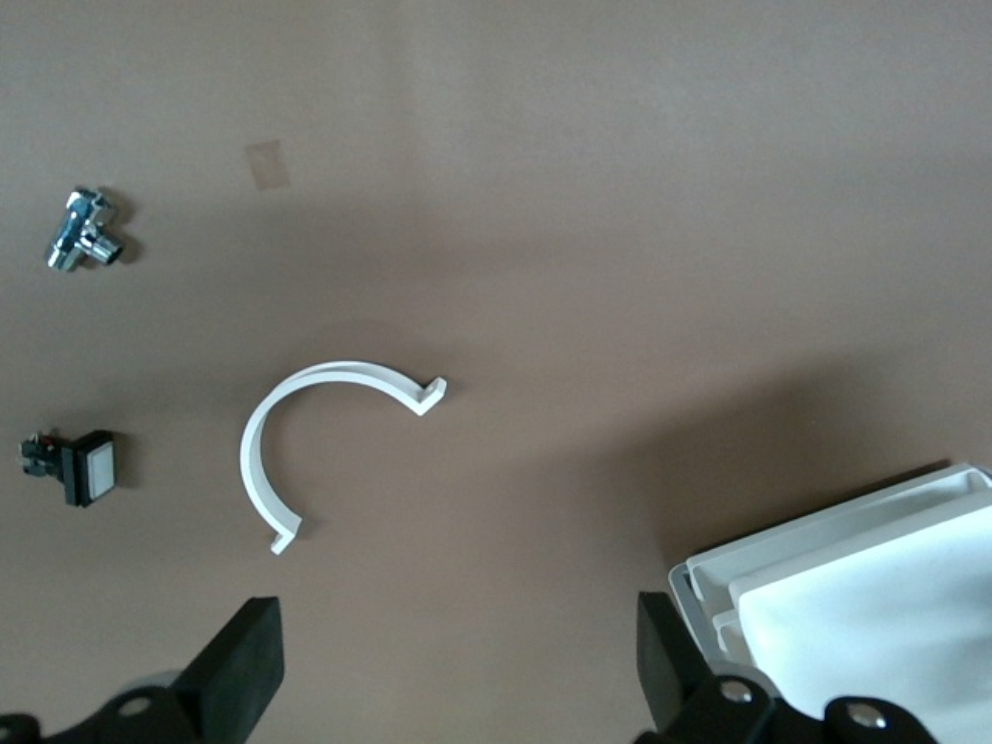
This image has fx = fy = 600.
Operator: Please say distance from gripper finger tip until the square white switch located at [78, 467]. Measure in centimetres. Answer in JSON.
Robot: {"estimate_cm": 40.5}
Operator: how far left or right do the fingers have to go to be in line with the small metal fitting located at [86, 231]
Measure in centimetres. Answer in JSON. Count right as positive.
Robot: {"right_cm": -26.5}
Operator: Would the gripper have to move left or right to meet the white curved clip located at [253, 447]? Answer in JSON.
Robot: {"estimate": "left"}
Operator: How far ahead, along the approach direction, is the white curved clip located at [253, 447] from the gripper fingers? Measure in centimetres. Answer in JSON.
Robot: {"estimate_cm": 29.7}
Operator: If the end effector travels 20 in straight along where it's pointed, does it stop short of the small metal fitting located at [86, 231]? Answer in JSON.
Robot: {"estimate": false}
